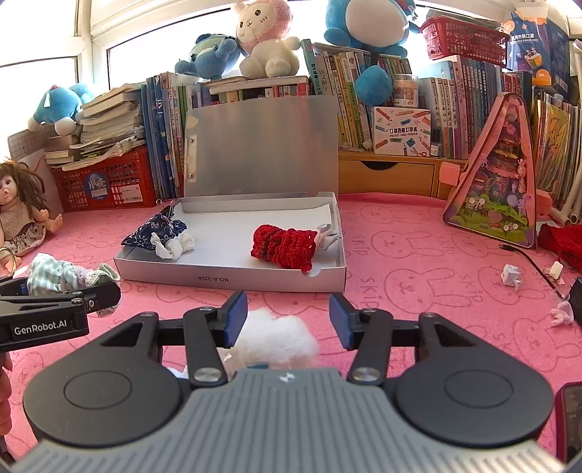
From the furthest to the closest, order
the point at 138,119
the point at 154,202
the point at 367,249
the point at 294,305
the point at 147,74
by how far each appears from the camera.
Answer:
the point at 147,74 > the point at 154,202 > the point at 138,119 > the point at 367,249 > the point at 294,305

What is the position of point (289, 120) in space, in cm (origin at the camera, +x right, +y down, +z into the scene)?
(0.2, -20.8, 48.0)

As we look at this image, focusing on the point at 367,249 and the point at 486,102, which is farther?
the point at 486,102

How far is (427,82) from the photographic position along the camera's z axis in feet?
1.391

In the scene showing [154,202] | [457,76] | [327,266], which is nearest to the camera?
[327,266]

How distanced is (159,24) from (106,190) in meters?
0.523

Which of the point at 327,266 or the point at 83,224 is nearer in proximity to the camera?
the point at 327,266

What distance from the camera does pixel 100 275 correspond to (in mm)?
166

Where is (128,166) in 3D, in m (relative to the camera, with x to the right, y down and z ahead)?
(-0.367, -0.151, 0.531)

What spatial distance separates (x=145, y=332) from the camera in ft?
0.243

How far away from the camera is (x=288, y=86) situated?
1.579ft

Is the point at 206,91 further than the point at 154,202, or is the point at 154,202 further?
the point at 154,202

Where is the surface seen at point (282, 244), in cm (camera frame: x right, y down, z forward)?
(-0.7, 1.4, 30.7)

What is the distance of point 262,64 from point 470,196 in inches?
18.80

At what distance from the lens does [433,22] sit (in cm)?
38.2

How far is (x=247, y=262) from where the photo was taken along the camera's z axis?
1.136 ft

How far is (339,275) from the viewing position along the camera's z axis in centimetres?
27.6

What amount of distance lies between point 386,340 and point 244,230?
0.365 m

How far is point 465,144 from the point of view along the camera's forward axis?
0.463 m

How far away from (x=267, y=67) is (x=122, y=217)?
0.449 meters

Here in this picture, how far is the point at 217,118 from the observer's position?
1.650ft

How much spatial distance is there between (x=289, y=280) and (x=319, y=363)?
97 mm

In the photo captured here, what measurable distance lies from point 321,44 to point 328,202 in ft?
1.115
